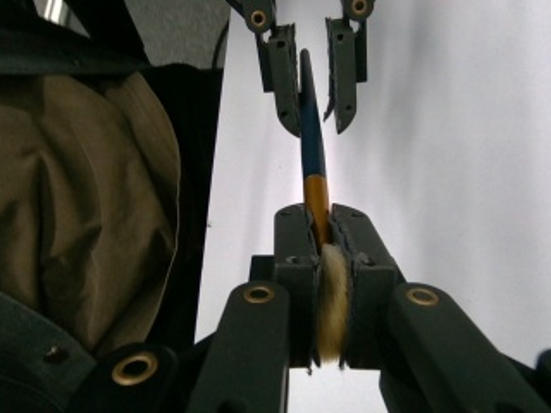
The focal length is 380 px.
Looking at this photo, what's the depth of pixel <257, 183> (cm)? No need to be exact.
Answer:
24 cm.
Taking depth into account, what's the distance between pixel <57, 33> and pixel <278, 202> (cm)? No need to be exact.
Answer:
28 cm.
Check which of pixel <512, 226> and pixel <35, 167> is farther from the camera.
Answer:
Pixel <35, 167>.
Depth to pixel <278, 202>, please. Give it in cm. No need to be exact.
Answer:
24 cm.
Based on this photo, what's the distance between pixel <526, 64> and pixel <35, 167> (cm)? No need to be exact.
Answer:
36 cm.
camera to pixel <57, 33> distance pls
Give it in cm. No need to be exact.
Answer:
35 cm.
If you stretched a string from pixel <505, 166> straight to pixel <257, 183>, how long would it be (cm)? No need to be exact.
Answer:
15 cm.
